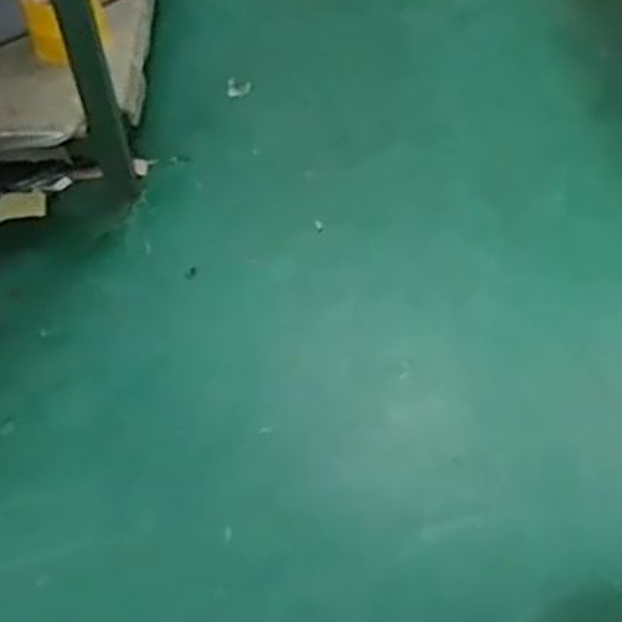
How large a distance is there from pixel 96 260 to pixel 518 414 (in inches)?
25.20

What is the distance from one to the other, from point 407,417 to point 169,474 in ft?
0.971

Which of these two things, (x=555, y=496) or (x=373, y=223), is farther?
(x=373, y=223)

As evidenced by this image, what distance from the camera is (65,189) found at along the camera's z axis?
139.7cm

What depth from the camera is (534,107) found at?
151.7cm

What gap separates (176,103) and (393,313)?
0.547 metres

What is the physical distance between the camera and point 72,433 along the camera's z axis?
1147 mm

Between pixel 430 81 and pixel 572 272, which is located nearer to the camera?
pixel 572 272

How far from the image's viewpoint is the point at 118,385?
1197mm

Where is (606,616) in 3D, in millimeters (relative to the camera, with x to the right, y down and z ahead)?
(325, 336, 950)

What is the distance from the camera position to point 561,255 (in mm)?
1310

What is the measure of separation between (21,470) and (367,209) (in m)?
0.610

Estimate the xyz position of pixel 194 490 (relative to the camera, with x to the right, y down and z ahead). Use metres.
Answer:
(-0.134, 0.211, 1.080)

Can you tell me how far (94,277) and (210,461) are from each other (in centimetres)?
35.2

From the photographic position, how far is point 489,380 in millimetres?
1166

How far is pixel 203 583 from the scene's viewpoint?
102.0cm

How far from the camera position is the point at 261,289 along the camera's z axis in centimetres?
126.8

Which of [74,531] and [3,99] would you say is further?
[3,99]

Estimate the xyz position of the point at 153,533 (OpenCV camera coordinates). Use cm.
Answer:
(-17.5, 25.2, 105.0)

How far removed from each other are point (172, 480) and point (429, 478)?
12.06 inches

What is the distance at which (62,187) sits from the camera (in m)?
1.398

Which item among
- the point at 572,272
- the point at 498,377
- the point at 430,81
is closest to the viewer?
the point at 498,377

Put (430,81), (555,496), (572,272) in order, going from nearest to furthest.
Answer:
(555,496) < (572,272) < (430,81)
